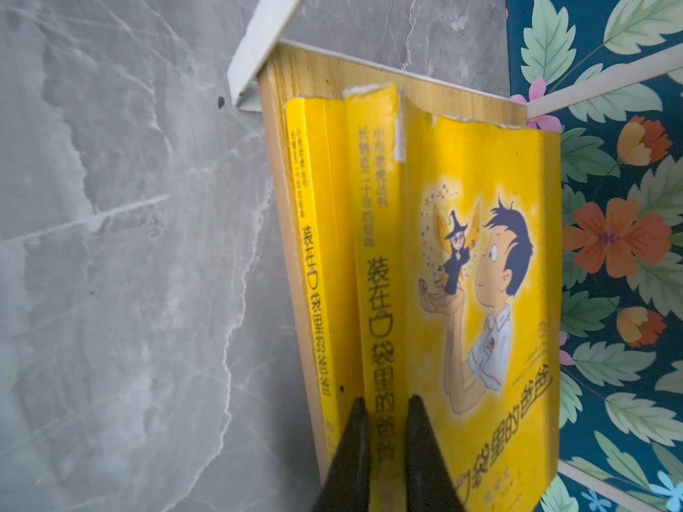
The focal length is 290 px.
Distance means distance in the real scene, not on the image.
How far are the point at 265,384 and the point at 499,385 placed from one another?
0.372 feet

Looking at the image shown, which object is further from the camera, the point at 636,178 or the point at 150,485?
the point at 636,178

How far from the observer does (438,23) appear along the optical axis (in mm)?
193

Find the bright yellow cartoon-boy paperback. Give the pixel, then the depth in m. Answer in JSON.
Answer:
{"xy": [479, 222], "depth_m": 0.120}

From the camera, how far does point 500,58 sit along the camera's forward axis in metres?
0.240

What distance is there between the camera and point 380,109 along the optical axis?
0.074m

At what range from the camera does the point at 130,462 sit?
0.394 ft

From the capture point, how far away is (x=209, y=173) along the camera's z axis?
12.6 cm

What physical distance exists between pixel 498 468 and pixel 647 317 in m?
0.230

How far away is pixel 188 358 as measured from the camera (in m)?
0.127

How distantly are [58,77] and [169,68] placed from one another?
0.031 m

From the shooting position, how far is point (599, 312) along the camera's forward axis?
0.259 metres

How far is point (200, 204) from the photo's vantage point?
12.5 cm

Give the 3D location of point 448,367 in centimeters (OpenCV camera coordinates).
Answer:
(4.3, 4.1, 10.9)

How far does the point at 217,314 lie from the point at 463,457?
0.118m

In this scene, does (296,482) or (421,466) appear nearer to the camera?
(421,466)

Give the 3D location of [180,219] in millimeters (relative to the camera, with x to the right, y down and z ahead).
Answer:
(-61, -13, 122)

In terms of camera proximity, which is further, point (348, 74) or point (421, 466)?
point (348, 74)
